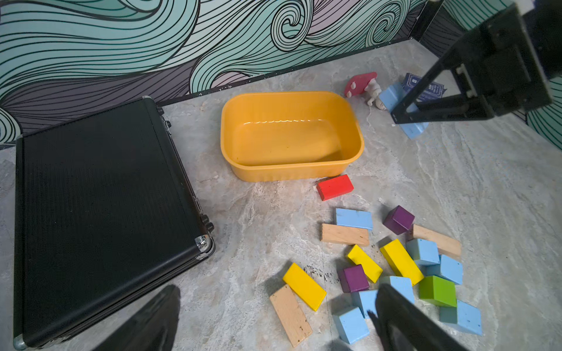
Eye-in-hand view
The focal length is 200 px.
1. If you sort the blue brick at <463, 317> and the wooden brick at <284, 300> by negative x ascending, which is at index 0, the blue brick at <463, 317> or the wooden brick at <284, 300>?
the blue brick
2. If a vertical line swept across the image from right to left, which would it hit last: the blue brick at <463, 317> or the wooden brick at <284, 300>?
the wooden brick
